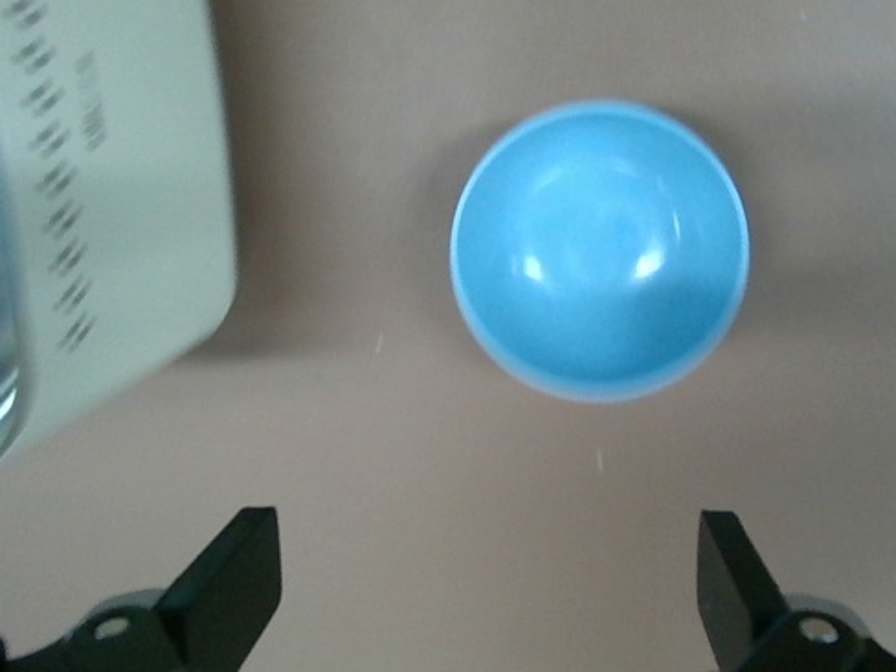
the blue bowl measured width: 136 millimeters.
the blue bowl z-depth: 351 millimeters.
